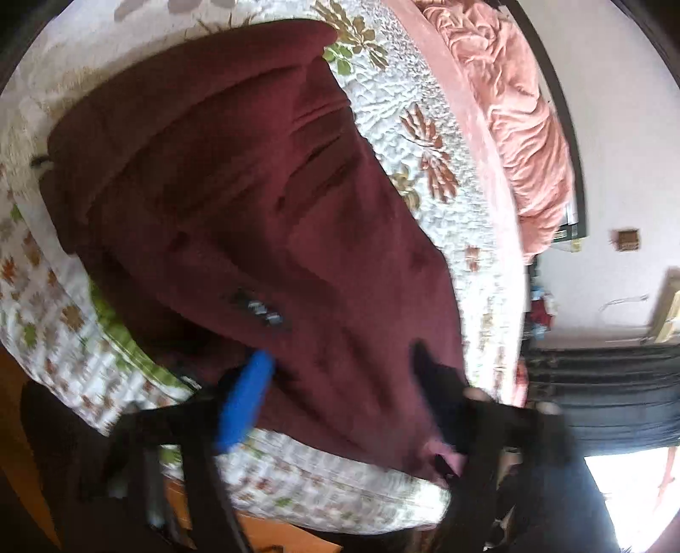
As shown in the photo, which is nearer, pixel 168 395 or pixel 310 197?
pixel 168 395

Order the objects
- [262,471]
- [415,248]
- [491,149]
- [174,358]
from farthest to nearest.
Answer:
[491,149] → [415,248] → [262,471] → [174,358]

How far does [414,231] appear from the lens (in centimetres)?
23.6

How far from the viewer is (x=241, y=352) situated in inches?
4.24

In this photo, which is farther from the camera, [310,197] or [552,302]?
[552,302]

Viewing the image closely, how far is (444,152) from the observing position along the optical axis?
1.213 ft

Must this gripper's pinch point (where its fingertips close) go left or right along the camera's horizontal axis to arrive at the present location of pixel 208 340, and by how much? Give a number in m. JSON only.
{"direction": "left", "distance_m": 0.060}

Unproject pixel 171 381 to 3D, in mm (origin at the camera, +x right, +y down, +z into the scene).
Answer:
(-85, 51, 103)

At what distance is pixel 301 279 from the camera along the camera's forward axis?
0.137 meters

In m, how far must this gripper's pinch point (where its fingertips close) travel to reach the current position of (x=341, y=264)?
0.054

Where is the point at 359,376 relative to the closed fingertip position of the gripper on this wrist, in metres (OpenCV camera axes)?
(0.013, 0.032, 0.041)

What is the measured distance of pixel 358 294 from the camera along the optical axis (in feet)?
0.559

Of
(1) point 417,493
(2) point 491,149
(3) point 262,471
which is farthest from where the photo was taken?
(2) point 491,149

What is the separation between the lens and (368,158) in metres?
0.183

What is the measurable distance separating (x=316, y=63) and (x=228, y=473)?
11.07 inches

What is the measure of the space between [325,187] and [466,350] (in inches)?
15.00

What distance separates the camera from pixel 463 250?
389mm

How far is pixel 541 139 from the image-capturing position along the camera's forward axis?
883mm

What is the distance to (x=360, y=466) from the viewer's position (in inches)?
7.86

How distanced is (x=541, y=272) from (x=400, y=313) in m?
2.470

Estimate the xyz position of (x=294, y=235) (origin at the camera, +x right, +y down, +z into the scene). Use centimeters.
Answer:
(-2.5, -2.4, 13.6)

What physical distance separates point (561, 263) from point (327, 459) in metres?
2.523

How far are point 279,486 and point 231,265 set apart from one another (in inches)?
6.14

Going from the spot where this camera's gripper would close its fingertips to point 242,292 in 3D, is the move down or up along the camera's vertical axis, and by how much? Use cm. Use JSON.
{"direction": "up", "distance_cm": 3.0}

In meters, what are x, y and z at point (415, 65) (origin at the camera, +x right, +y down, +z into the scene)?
(0.132, -0.384, 0.335)

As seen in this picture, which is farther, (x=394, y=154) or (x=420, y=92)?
(x=420, y=92)

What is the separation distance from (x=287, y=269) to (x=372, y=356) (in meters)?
0.092
